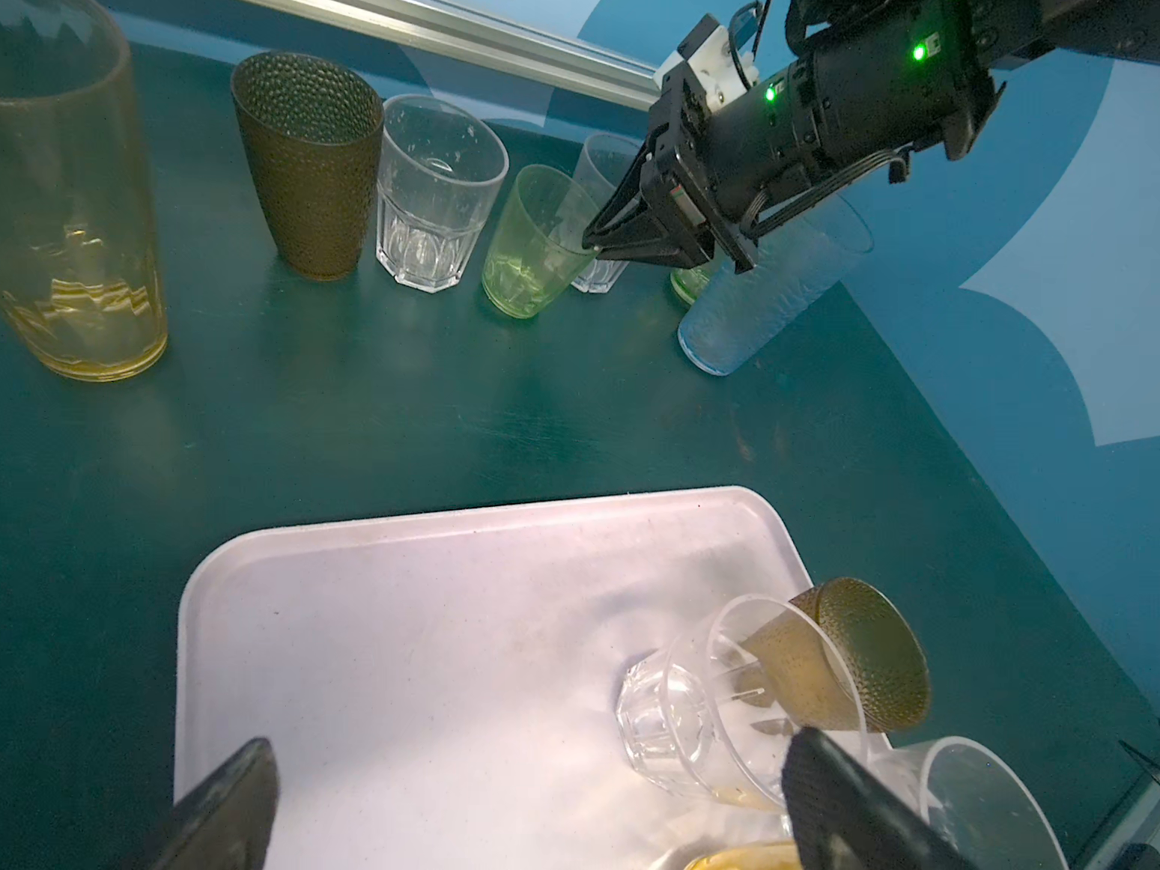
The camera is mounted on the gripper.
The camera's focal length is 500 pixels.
Would the short brown dimpled plastic tumbler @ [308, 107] mostly fit inside a crop of the image's right half?
A. no
B. yes
A.
If the short brown dimpled plastic tumbler were slid straight up to the top edge of the photo, would it still be in the right half?
A. yes
B. no
B.
